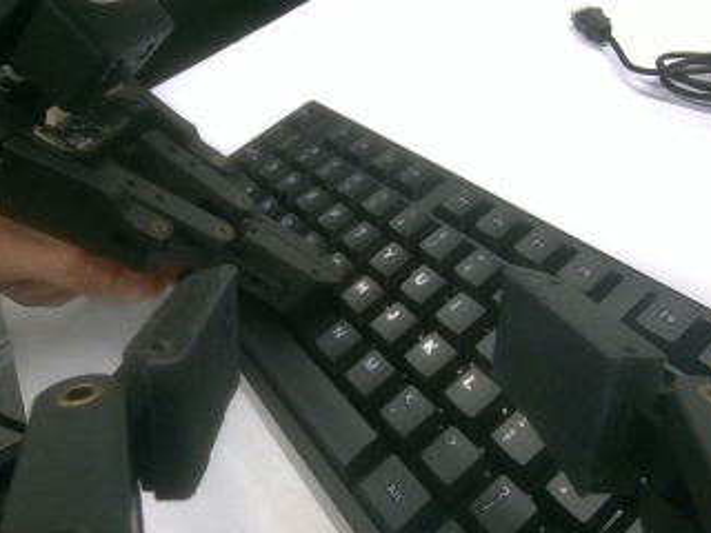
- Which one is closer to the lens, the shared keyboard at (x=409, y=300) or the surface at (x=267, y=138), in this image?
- The shared keyboard at (x=409, y=300).
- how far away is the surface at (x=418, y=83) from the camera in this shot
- 315 millimetres.
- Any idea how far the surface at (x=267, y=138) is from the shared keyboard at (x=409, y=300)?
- 144 millimetres.
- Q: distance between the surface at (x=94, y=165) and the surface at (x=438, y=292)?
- 126 millimetres.
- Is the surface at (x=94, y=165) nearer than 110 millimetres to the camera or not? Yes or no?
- No.
